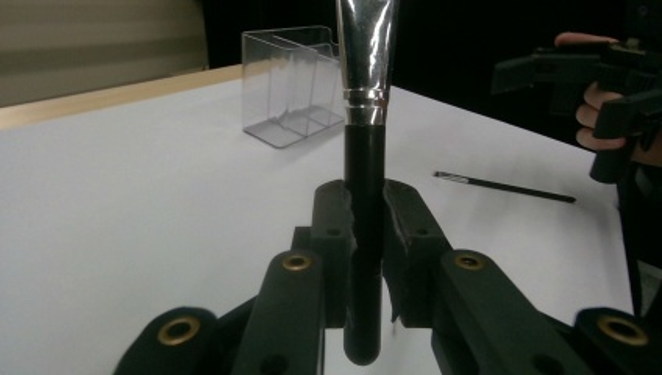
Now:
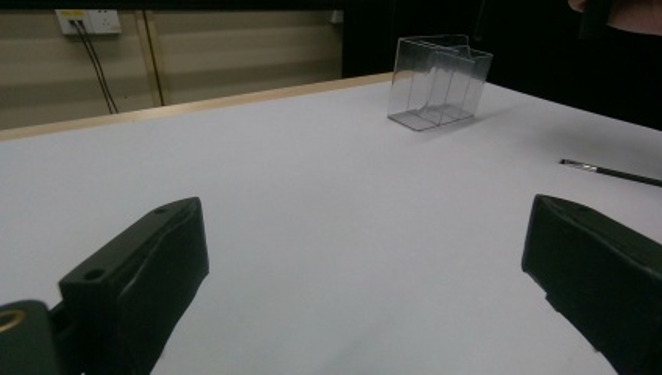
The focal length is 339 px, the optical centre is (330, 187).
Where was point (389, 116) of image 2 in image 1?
[245, 129]
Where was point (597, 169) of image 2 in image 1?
[468, 180]
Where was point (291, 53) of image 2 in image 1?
[145, 30]
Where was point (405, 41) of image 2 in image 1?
[250, 37]
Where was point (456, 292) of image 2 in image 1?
out of view
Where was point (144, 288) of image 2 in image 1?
on the gripper
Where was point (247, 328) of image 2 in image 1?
out of view
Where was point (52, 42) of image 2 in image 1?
out of view
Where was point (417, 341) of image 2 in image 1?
out of view
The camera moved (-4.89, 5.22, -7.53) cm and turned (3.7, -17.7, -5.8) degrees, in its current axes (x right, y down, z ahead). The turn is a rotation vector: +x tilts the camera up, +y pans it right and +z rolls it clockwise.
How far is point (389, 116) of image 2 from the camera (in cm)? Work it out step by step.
Match in image 1: (245, 129)
Lens distortion: small
Without the rotation = (245, 129) rotated by (-3.7, 17.7, 5.8) degrees = (357, 150)
Disparity in y = 150 − 116 = 34 px
Pixels from centre = 150 − 187 = -37 px
Depth = (focal length × move down − pixels from centre × move ahead) / disparity = (339 × 5.22 − (-37) × (-7.53)) / 34 = (1769.58 − 278.61) / 34 = 1490.97 / 34 = 43.9 cm
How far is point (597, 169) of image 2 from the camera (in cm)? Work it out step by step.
Match in image 1: (468, 180)
Lens distortion: small
Without the rotation = (468, 180) rotated by (-3.7, 17.7, 5.8) degrees = (612, 226)
Disparity in y = 226 − 169 = 57 px
Pixels from centre = 226 − 187 = 39 px
Depth = (focal length × move down − pixels from centre × move ahead) / disparity = (339 × 5.22 − 39 × (-7.53)) / 57 = (1769.58 − (-293.67)) / 57 = 2063.25 / 57 = 36.2 cm
